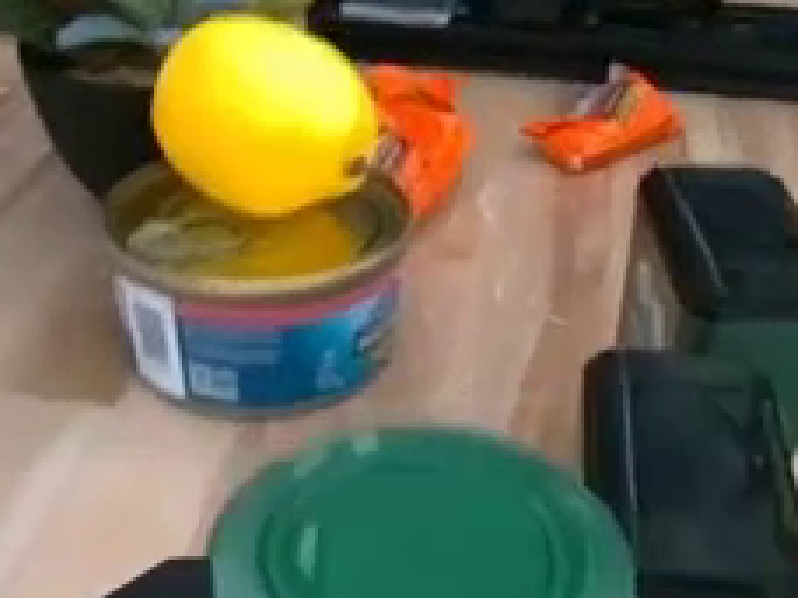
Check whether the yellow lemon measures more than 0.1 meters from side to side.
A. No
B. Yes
A. No
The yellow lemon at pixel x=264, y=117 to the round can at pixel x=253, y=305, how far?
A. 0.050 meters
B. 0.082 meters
A. 0.050 meters
